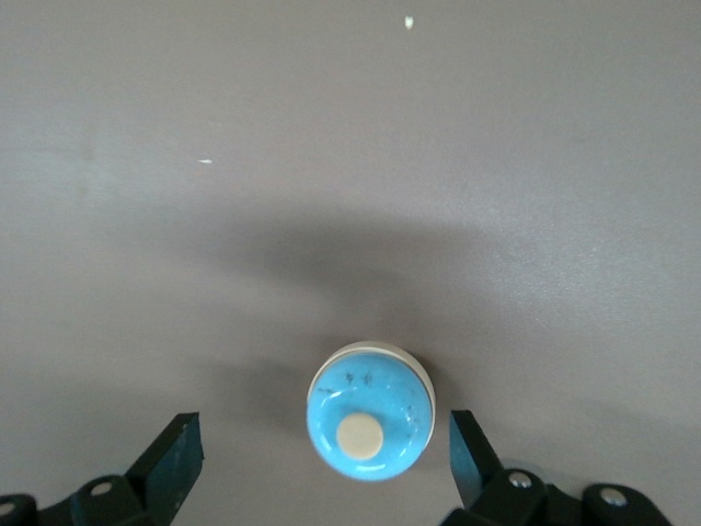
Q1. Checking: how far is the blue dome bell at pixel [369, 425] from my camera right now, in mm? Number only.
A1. 179

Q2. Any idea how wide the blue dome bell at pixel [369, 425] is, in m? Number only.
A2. 0.057

